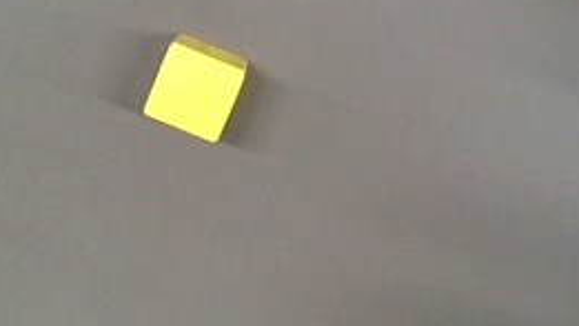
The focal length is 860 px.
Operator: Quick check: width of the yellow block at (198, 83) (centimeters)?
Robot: 5.0 cm.
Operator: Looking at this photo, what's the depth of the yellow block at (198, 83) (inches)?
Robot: 20.6 in.
